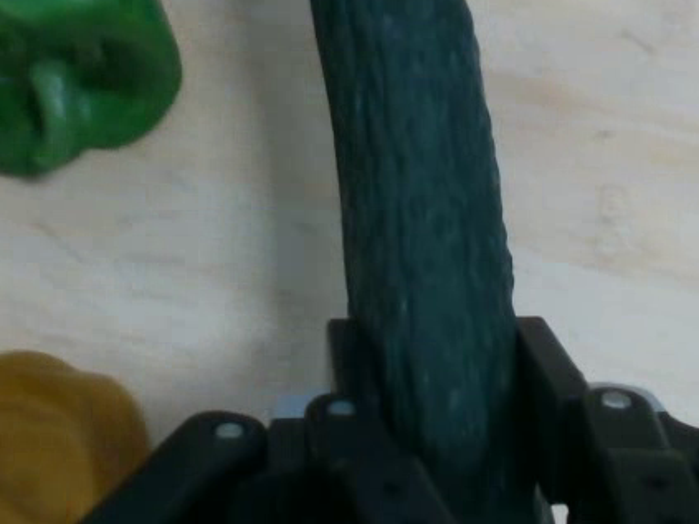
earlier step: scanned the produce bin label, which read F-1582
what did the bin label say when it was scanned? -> the bin label read F-1582.
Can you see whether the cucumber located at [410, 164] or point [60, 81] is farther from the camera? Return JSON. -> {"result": "point [60, 81]"}
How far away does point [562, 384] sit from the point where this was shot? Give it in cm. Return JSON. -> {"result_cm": 16.3}
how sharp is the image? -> a bit soft and blurry
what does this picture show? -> a close-up of a dark cucumber between black gripper fingers over a light wood-look surface, with a green pepper-like object and an orange-brown one off to the left.
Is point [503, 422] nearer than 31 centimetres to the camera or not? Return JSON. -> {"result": true}
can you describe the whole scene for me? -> a long, dark green cucumber runs down the middle of the view, with its lower end between black gripper fingers. a shiny green object that looks like a bell pepper is at the top left, and a rounded orange-brown object is at the bottom left. everything is over a pale, wood-look surface.
